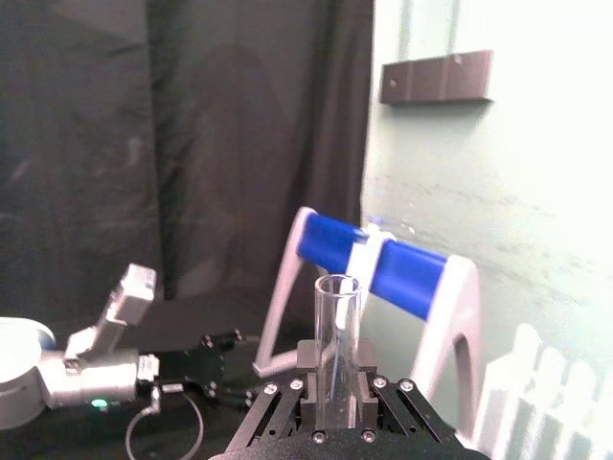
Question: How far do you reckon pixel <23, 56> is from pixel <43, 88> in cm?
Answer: 5

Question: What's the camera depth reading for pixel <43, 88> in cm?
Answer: 64

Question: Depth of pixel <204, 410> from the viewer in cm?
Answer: 53

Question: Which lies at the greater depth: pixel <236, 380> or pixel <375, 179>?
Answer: pixel <375, 179>

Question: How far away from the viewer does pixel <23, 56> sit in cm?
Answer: 62

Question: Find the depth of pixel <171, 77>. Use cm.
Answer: 74

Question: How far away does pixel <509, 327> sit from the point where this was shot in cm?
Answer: 74

